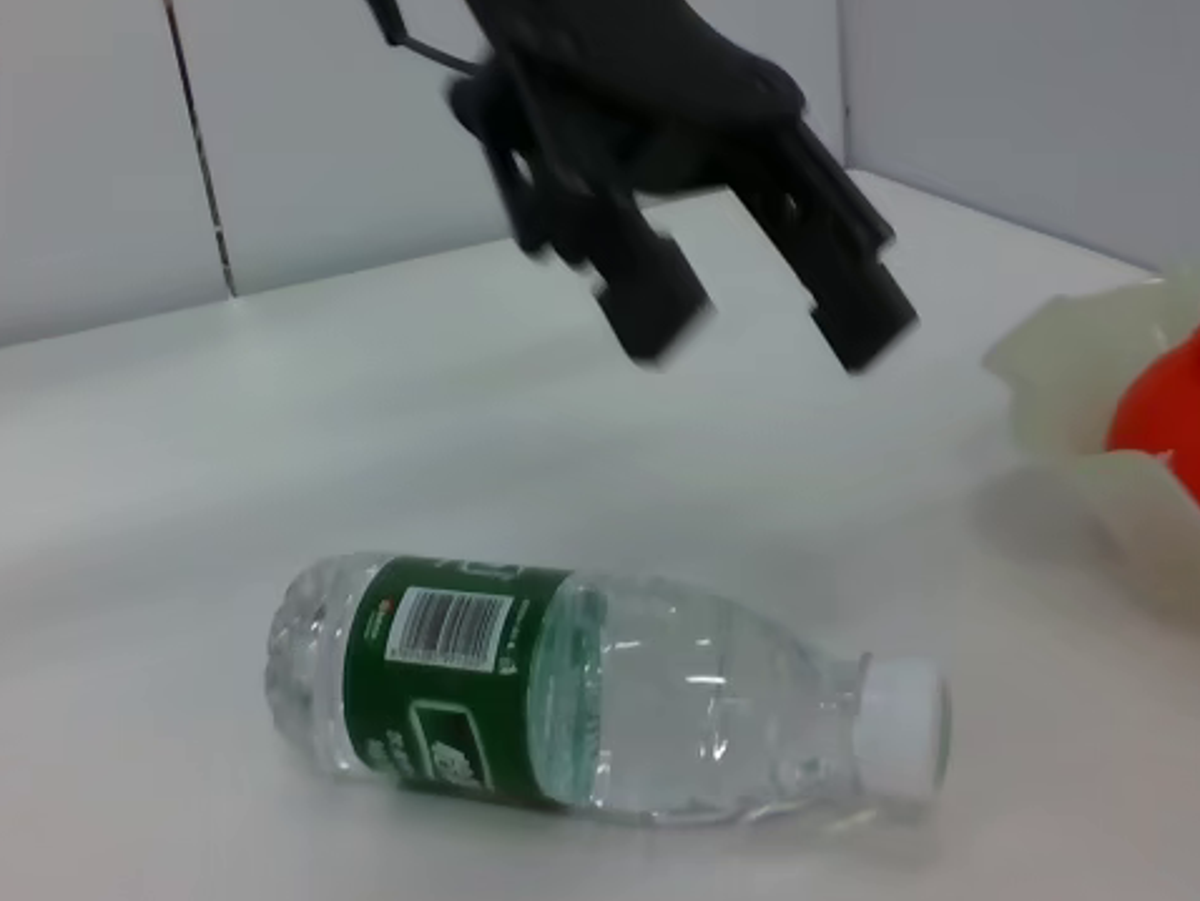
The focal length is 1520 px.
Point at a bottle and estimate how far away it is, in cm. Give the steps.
Pixel: (633, 698)
Opposite edges: (267, 665), (947, 727)
Size in pixels = sqrt((947 - 267)**2 + (727 - 665)**2) = 683 px
Actual size ~ 18.4 cm
Depth = focal length * actual size / size in pixels = 1520 * 18.4 / 683 = 40.9 cm
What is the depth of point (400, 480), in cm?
63.1
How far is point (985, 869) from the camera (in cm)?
36.8
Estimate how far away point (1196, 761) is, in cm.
39.6
